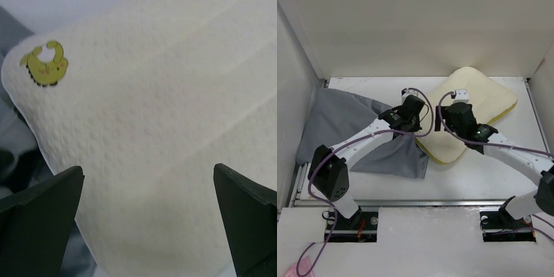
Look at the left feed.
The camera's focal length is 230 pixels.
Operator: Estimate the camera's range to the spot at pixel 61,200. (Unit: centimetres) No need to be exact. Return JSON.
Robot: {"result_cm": 12}
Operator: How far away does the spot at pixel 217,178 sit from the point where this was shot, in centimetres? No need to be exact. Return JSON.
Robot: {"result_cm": 14}
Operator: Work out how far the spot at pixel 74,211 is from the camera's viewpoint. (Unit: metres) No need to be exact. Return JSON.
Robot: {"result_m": 0.14}
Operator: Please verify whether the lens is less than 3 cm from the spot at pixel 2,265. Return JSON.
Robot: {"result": false}
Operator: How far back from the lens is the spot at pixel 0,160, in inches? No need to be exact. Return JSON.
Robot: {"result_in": 7}
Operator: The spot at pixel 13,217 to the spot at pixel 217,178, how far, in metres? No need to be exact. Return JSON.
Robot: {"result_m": 0.11}
